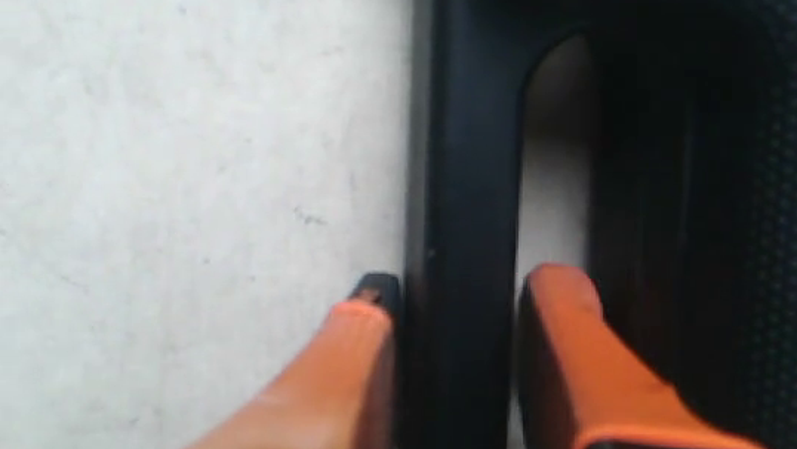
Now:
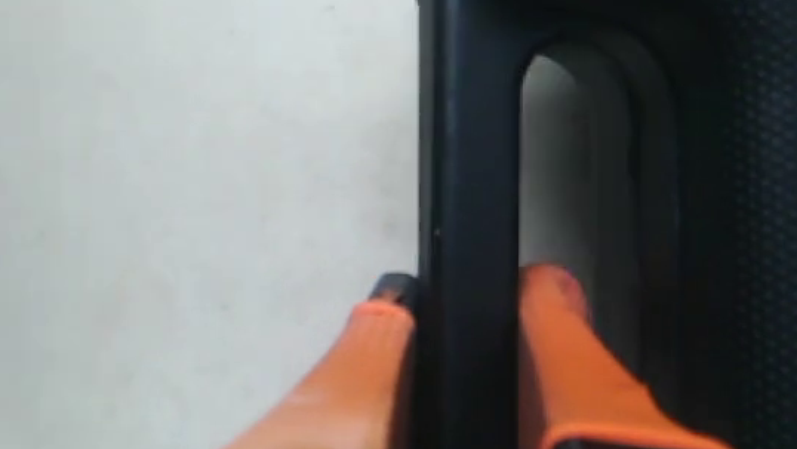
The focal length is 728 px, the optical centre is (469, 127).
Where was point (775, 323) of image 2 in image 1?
moved
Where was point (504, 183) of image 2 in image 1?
moved
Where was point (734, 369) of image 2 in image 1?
moved
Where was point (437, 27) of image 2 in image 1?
moved
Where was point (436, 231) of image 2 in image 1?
moved
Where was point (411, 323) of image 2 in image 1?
on the gripper
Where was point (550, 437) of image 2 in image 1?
on the gripper
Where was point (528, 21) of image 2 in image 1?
moved
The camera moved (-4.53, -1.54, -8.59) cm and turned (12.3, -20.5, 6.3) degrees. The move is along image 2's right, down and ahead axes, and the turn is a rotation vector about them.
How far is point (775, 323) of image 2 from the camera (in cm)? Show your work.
Match in image 1: it moved, so can't triangulate
Depth by eye ≈ 9.8 cm
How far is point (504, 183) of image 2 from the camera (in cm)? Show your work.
Match in image 1: it moved, so can't triangulate
Depth by eye ≈ 10.0 cm
